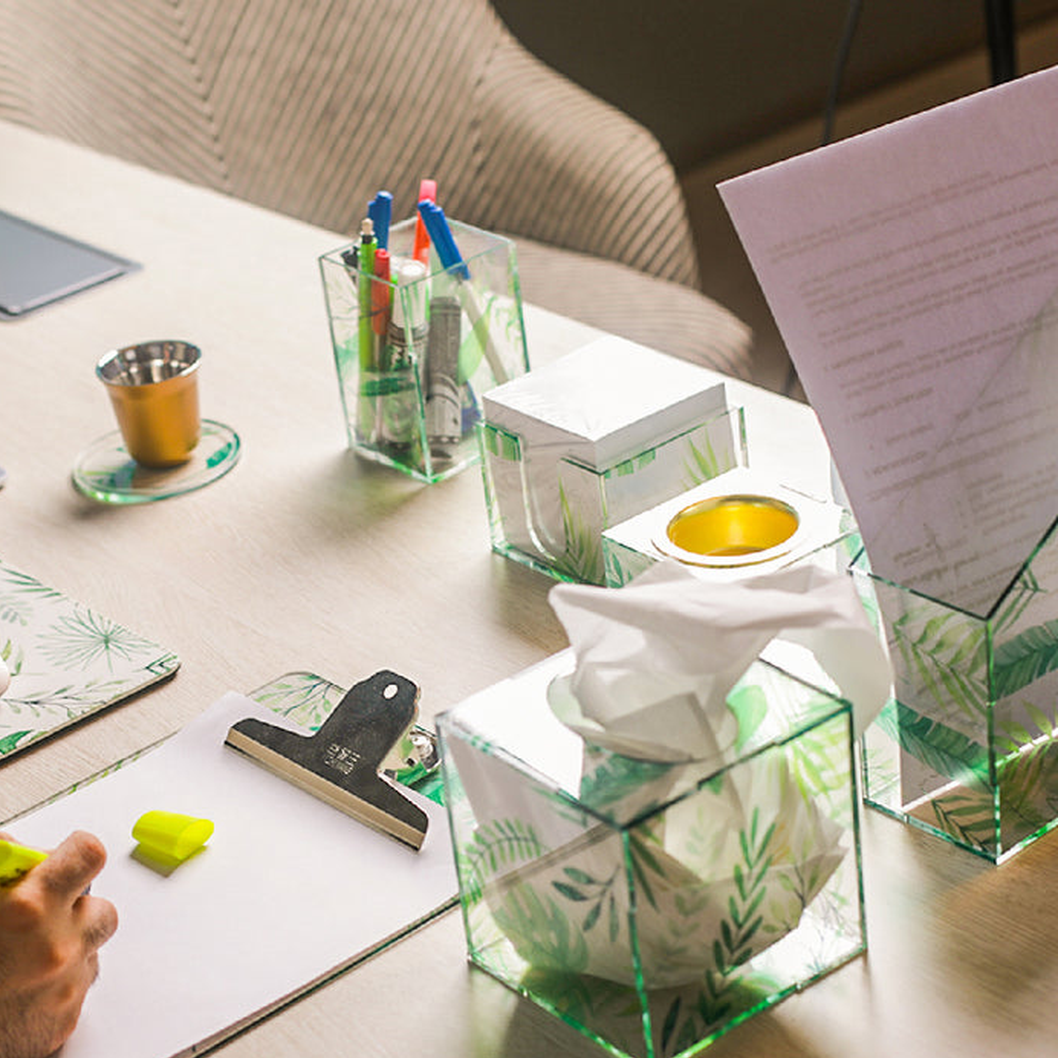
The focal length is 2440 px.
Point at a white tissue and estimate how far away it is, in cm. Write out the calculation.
Position in the image: (702, 653)
Endpoints: (552, 687), (870, 626)
Size in pixels = √((870 − 552)² + (687 − 626)²) = 324 px
Actual size ≈ 10.9 cm
Distance = focal length × actual size / size in pixels = 2440 × 10.9 / 324 = 82.1 cm
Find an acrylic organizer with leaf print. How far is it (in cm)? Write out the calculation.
Position in the image: (668, 804)
Endpoints: (567, 1020), (783, 571)
Size in pixels = √((783 − 567)² + (1020 − 571)²) = 498 px
Actual size ≈ 17.1 cm
Distance = focal length × actual size / size in pixels = 2440 × 17.1 / 498 = 83.8 cm
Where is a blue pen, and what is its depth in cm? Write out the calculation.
Position in the image: (464, 289)
Endpoints: (425, 201), (505, 381)
Size in pixels = √((505 − 425)² + (381 − 201)²) = 197 px
Actual size ≈ 9.6 cm
Distance = focal length × actual size / size in pixels = 2440 × 9.6 / 197 = 118.9 cm
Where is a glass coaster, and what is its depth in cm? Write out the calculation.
Position in the image: (153, 483)
Endpoints: (74, 482), (237, 453)
Size in pixels = √((237 − 74)² + (482 − 453)²) = 166 px
Actual size ≈ 8.5 cm
Distance = focal length × actual size / size in pixels = 2440 × 8.5 / 166 = 124.9 cm
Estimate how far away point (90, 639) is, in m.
1.106
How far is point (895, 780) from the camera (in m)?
0.931
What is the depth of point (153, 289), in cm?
147.5
